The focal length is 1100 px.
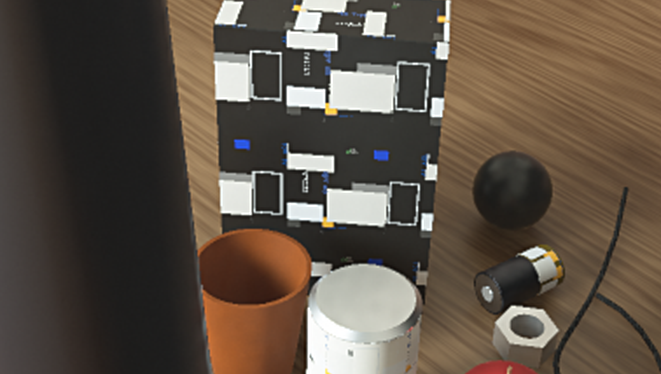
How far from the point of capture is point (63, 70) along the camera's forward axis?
280mm

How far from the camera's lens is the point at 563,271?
32.13 inches

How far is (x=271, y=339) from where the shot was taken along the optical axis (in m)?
0.71

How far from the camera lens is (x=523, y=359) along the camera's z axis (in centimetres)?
76.3

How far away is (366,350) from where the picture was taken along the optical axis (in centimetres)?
61.6
